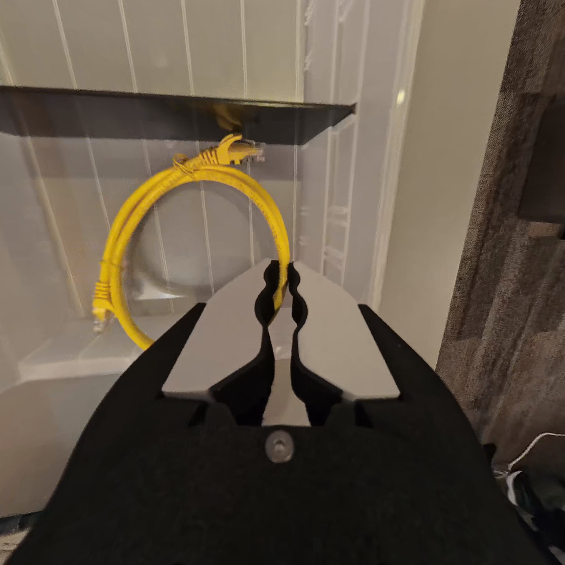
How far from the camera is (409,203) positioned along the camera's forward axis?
20.2cm

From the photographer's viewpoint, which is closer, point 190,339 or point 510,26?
point 190,339

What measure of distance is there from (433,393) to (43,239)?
0.248 m

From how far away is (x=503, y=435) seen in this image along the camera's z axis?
1.464 m

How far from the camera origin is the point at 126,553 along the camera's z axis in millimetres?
37

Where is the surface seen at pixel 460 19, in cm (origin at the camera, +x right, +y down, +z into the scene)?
(12.2, -18.0, 16.3)

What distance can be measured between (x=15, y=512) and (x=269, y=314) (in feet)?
1.277

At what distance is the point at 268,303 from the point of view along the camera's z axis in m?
0.105

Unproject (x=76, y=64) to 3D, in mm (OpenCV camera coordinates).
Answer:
(-124, -132, 144)

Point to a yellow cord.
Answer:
(276,232)

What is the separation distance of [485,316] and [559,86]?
900 millimetres

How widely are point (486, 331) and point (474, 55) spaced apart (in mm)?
1376

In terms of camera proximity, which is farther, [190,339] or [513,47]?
[513,47]

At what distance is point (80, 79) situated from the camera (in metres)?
0.146

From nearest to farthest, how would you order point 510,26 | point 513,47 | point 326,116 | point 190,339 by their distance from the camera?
1. point 190,339
2. point 326,116
3. point 510,26
4. point 513,47

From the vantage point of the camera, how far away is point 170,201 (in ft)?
0.572

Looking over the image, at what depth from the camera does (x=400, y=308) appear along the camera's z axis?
23.6cm

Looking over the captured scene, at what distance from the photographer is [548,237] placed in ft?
3.382
